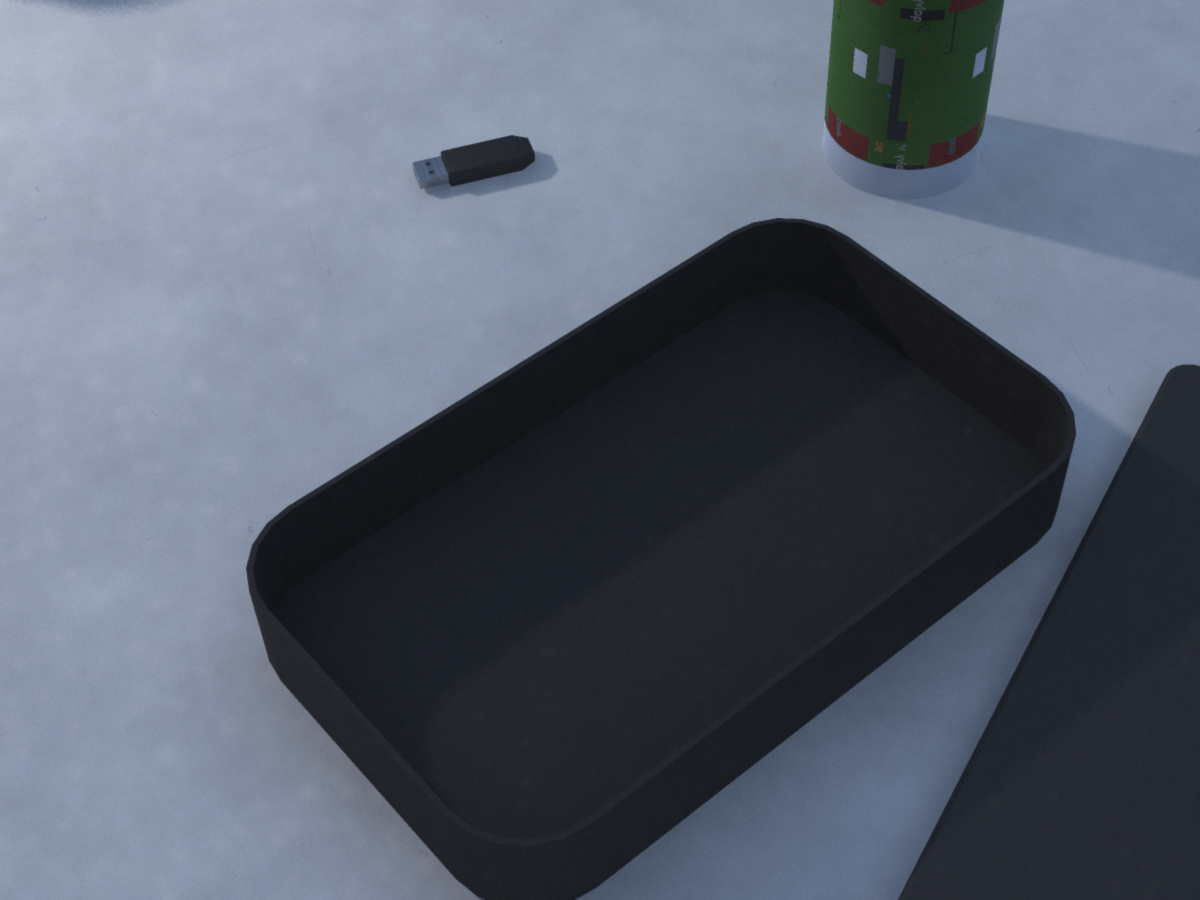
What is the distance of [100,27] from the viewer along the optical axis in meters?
0.811

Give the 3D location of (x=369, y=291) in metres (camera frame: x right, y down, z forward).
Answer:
(-0.087, -0.060, 0.698)

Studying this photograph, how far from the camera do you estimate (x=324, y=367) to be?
0.672m

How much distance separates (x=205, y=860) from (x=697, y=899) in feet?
0.473

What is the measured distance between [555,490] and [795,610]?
0.305ft

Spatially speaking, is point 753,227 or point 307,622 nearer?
point 307,622

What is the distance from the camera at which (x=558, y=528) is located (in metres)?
0.617

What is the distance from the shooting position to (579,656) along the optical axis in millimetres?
583

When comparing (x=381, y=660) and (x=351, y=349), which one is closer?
(x=381, y=660)

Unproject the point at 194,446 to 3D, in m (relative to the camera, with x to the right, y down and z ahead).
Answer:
(-0.142, -0.001, 0.649)

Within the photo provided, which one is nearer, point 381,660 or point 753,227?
point 381,660

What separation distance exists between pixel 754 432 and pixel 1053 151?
196 millimetres

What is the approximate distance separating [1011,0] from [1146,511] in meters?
0.295

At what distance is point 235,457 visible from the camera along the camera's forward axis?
645mm

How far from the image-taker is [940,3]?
65.4 centimetres

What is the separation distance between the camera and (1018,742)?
1.796ft

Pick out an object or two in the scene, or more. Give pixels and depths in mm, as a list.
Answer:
- plug (475, 162): 733 mm

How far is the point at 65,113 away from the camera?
773mm
